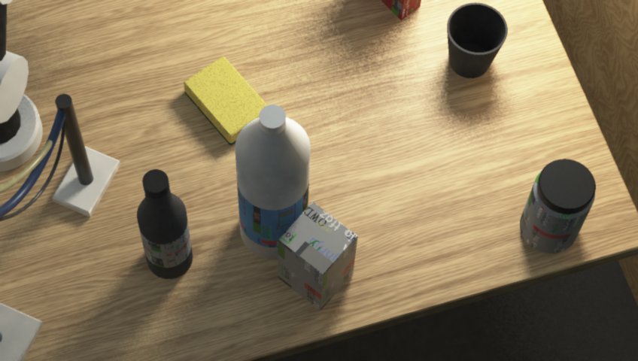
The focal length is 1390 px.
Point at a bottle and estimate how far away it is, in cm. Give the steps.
Location: (164, 228)
Edge pixels: (139, 229), (187, 218)
Size in the image = sqrt((187 - 139)^2 + (229 - 218)^2) = 49 px
Physical size: about 5.8 cm
Distance = focal length * physical size / size in the image = 1390 * 5.8 / 49 = 164.5 cm
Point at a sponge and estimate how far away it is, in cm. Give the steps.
Location: (224, 98)
Edge pixels: (204, 116), (245, 81)
Size in the image = sqrt((245 - 204)^2 + (116 - 81)^2) = 54 px
Physical size: about 7.4 cm
Distance = focal length * physical size / size in the image = 1390 * 7.4 / 54 = 190.5 cm
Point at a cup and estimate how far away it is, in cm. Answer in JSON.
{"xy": [475, 37], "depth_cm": 194.1}
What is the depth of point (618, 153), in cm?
243.6
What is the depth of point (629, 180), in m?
2.421
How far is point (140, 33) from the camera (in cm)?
195.0
